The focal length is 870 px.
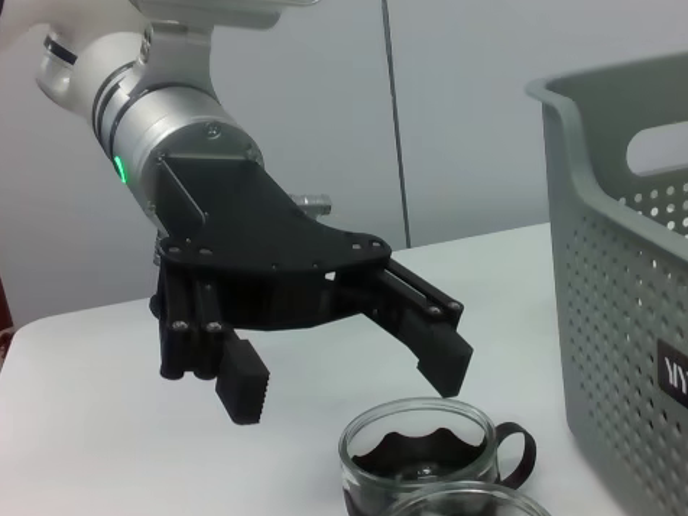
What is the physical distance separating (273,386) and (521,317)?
182 mm

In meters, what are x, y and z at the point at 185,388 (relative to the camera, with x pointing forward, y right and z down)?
(0.591, -0.106, 0.087)

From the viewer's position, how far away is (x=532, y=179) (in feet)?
2.717

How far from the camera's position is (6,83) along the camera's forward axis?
767 mm

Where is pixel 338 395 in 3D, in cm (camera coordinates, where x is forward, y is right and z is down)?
(55.2, -0.3, 8.6)

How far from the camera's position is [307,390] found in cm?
56.4

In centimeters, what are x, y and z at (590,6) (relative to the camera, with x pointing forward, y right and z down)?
(77.9, 22.0, -22.5)

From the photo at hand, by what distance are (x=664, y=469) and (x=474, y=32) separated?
508 millimetres

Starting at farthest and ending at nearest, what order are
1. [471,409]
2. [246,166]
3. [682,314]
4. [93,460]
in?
[93,460] > [471,409] > [246,166] > [682,314]

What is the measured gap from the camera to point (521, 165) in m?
0.822

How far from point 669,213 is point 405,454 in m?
0.200

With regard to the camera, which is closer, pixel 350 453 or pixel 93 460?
pixel 350 453

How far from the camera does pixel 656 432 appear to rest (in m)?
0.355

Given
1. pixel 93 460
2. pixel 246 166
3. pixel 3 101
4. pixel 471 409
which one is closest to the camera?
pixel 246 166

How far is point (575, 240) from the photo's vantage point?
1.322ft

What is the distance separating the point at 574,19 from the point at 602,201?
47.3cm

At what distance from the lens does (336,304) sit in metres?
0.339

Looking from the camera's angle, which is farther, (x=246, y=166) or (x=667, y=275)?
(x=246, y=166)

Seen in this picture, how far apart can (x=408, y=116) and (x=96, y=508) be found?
1.488 ft

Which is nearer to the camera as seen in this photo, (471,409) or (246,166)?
(246,166)

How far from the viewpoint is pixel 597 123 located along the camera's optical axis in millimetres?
457

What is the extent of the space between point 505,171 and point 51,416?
1.505ft

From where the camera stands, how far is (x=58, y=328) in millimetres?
712
